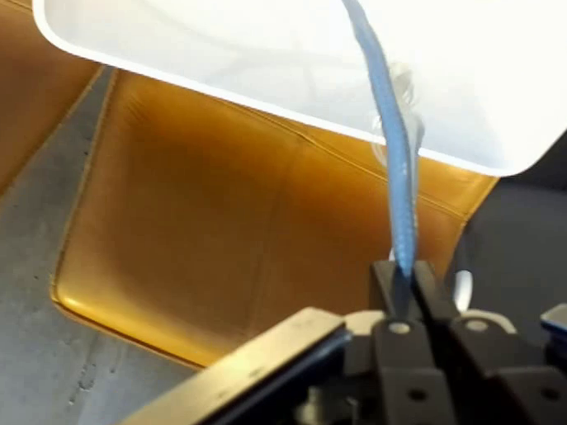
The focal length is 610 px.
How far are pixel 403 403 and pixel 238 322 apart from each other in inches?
17.51

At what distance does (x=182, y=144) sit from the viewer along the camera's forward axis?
1.936 feet

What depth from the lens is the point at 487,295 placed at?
1.121 meters

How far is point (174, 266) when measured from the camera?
1.729ft

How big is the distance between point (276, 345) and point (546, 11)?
0.474 metres

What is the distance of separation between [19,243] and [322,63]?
36.0cm

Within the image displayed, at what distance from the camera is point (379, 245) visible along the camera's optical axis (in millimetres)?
635

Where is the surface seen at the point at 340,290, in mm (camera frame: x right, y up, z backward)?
(56, -77, -588)

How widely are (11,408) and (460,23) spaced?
0.526m

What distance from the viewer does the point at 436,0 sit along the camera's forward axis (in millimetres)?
547

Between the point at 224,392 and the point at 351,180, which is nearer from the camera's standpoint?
the point at 224,392

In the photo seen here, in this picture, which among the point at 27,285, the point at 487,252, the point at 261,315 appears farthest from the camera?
the point at 487,252

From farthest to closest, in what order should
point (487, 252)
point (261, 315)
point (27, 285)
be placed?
point (487, 252) > point (27, 285) > point (261, 315)

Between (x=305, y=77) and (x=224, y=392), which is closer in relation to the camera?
(x=224, y=392)

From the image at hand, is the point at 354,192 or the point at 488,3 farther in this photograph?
the point at 354,192

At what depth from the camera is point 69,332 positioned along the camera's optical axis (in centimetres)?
58.4

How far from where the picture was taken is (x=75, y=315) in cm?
48.5

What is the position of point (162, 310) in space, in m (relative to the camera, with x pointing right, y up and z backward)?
(-0.101, -0.082, -0.503)

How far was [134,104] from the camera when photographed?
1.916 feet

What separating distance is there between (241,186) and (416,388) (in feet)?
1.679

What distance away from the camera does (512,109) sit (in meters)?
0.505

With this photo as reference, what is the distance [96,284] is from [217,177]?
0.161 metres

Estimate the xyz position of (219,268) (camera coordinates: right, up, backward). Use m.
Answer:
(-0.058, -0.051, -0.546)
